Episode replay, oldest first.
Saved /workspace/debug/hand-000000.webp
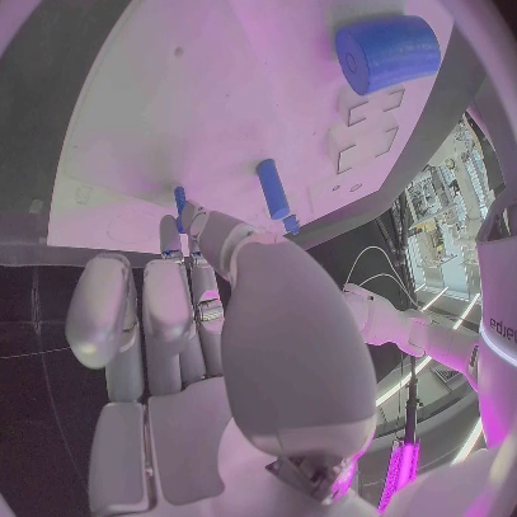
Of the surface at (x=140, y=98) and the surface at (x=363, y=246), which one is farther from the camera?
The surface at (x=363, y=246)
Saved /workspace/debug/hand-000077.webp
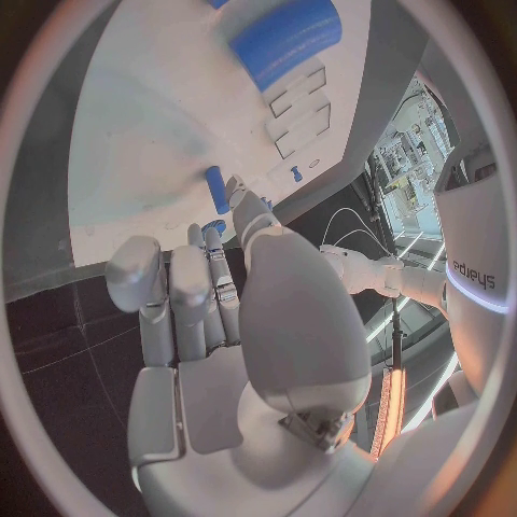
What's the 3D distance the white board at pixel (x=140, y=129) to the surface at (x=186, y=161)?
2.0 inches
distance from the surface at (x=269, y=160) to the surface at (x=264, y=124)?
2.2 inches
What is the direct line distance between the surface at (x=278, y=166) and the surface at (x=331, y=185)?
15.7 inches
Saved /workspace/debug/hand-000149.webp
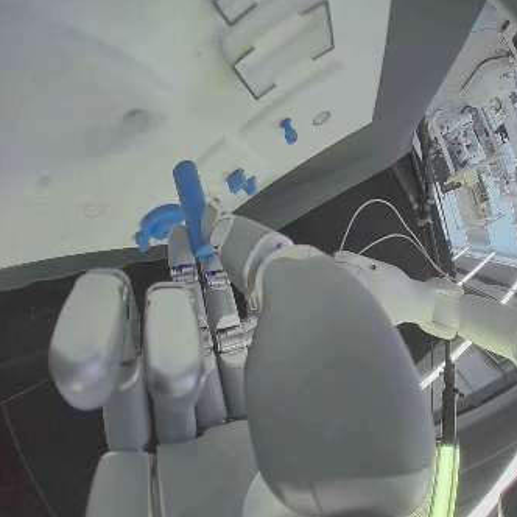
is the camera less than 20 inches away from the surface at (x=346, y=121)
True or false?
True
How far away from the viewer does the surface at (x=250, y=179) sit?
11.5 inches
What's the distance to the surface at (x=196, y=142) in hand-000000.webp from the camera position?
4.0 inches
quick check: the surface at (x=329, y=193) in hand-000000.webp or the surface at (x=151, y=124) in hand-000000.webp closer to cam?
The surface at (x=151, y=124) in hand-000000.webp
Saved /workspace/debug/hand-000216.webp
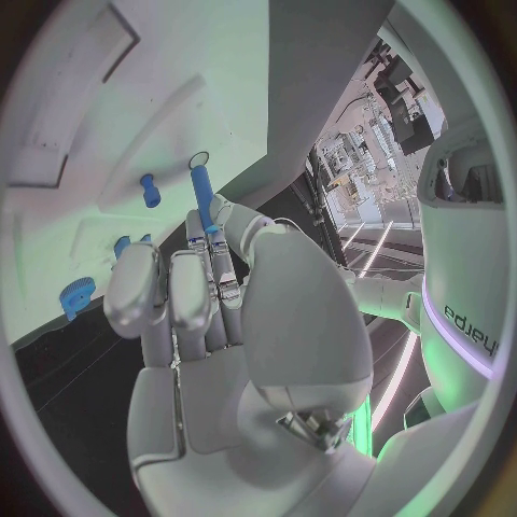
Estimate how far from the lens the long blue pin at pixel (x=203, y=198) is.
4.9 inches
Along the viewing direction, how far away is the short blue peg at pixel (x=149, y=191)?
3.6 inches
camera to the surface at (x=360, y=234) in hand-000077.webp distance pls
25.6 inches
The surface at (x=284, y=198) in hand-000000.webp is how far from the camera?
5.0 inches
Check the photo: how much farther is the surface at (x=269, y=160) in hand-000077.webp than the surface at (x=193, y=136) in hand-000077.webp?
3.2 inches
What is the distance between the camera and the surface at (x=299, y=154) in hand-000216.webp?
12.5 inches
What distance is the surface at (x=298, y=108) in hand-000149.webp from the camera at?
7.8 inches
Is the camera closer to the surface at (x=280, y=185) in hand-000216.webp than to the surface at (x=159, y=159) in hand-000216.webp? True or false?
False
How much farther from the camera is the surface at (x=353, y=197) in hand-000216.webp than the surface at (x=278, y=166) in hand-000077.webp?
111.7 inches
